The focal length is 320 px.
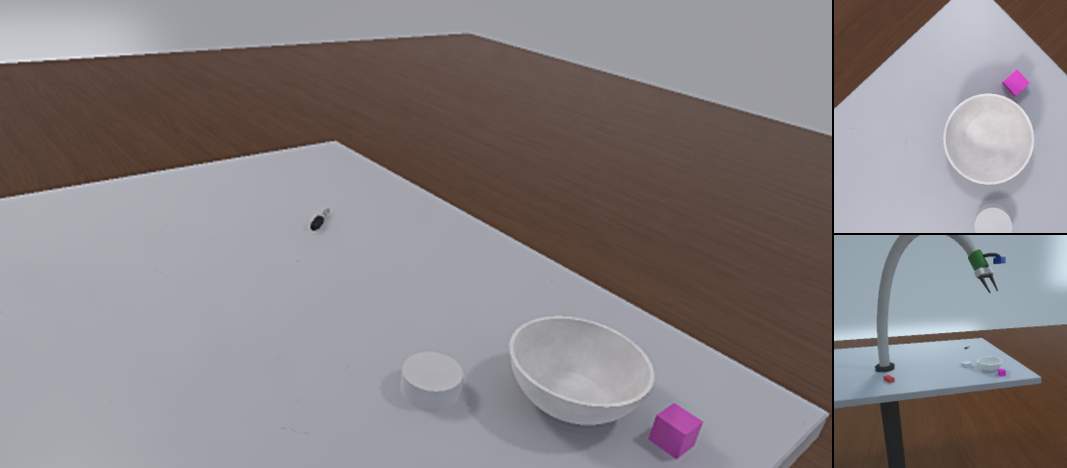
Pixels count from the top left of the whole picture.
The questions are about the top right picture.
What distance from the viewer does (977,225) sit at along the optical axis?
16.77 inches

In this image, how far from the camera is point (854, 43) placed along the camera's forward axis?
1.256 meters

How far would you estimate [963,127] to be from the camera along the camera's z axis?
437mm

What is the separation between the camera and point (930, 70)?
1.473ft

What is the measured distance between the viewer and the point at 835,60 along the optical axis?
1263mm

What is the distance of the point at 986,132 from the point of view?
439 millimetres

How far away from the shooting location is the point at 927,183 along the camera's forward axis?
45.1 cm

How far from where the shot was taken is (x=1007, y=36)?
43.9cm

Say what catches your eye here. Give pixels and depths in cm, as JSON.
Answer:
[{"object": "cube", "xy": [1015, 83], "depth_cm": 41.5}, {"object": "cap", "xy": [992, 225], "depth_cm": 42.4}, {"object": "bowl", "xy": [988, 139], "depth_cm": 43.9}]
